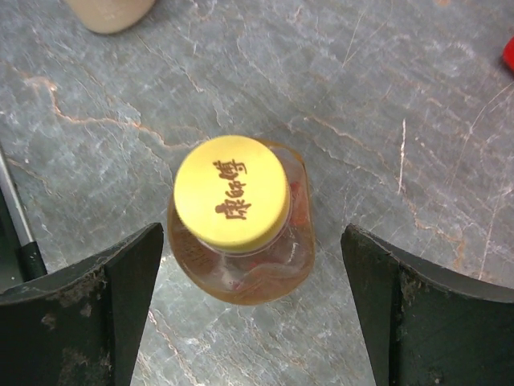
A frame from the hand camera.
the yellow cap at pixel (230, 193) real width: 3 cm.
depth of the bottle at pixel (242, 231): 8 cm.
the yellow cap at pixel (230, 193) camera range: 8 cm.
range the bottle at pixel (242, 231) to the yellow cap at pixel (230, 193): 1 cm.
